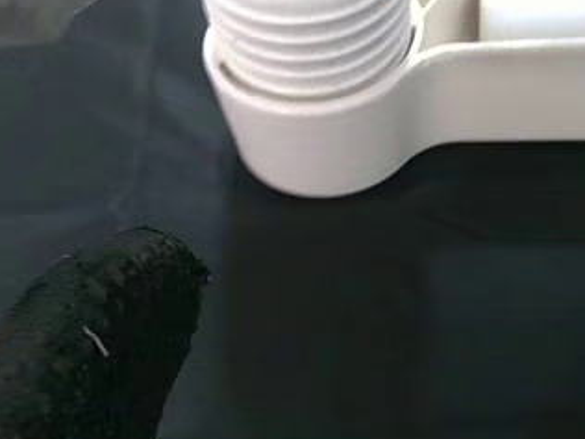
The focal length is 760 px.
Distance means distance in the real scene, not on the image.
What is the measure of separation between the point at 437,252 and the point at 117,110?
11.0 cm

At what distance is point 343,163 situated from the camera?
7.59 inches

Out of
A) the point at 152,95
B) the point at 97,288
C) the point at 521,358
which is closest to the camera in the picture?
the point at 97,288

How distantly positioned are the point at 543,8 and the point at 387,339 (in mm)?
99

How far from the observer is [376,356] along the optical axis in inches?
7.04

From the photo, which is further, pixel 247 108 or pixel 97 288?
pixel 247 108

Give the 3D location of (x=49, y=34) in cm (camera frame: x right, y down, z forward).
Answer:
(-8.1, -6.2, 26.3)

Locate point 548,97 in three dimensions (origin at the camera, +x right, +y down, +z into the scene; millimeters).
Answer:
(67, -31, 188)

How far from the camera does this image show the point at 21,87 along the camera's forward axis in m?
0.25

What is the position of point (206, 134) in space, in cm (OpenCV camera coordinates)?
(-2.4, -2.5, 22.4)

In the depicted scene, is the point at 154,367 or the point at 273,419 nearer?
the point at 154,367

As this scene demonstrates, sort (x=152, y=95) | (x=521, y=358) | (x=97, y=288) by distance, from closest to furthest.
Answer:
(x=97, y=288) → (x=521, y=358) → (x=152, y=95)

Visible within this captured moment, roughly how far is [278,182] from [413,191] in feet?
0.12

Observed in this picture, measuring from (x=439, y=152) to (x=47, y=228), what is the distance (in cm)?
11.0

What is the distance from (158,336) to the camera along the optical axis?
0.287ft

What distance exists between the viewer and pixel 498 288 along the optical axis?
0.18 metres

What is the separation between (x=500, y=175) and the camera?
0.653 ft

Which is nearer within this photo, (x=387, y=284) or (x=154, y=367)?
(x=154, y=367)

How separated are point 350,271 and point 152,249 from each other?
105 millimetres

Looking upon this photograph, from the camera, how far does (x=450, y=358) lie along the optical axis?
175mm

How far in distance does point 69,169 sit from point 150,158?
0.02m

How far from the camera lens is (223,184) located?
21.3cm

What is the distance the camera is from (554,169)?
0.20 metres
